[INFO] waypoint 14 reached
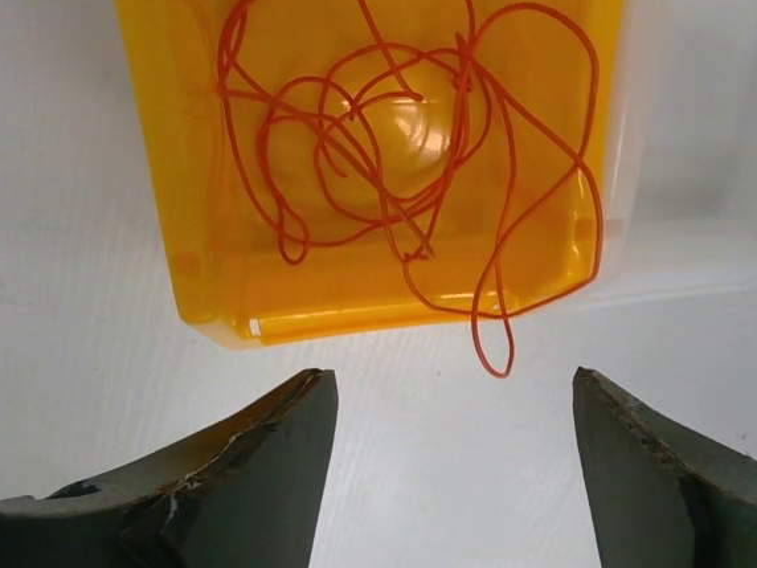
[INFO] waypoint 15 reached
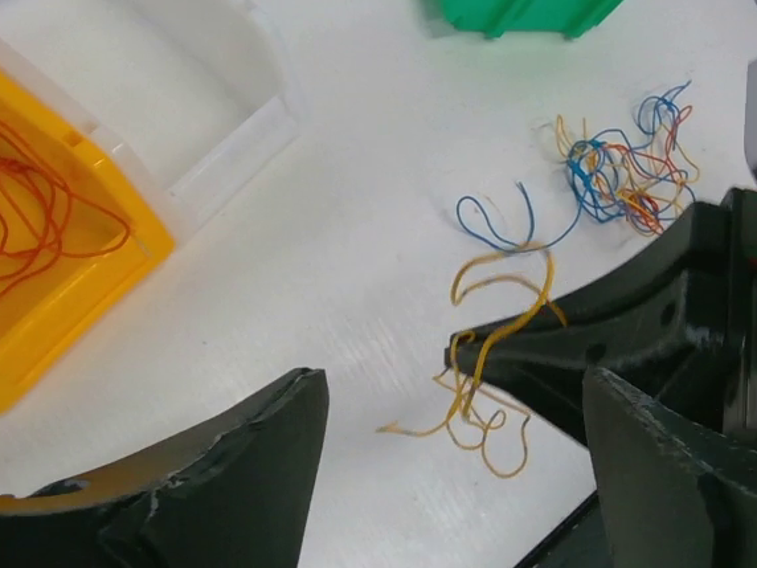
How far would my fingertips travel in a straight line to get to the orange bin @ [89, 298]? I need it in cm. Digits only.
23.2
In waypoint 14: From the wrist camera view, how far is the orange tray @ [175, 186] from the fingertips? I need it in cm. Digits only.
8.5
